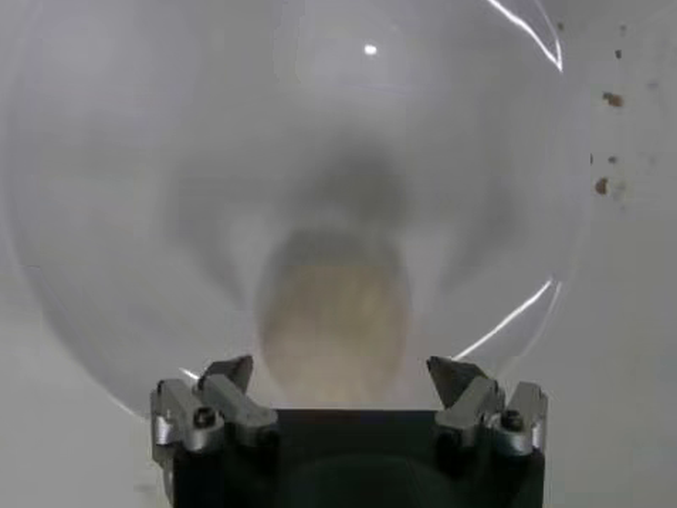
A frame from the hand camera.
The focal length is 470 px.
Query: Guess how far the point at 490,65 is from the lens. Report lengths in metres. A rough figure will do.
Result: around 0.28 metres
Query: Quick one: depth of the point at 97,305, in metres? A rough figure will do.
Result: around 0.25 metres
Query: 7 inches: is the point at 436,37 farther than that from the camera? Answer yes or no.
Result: yes
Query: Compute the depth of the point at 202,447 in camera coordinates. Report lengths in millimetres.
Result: around 136 millimetres
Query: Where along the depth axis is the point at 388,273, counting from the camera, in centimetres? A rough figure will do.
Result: around 28 centimetres
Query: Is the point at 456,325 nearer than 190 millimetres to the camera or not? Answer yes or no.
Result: no
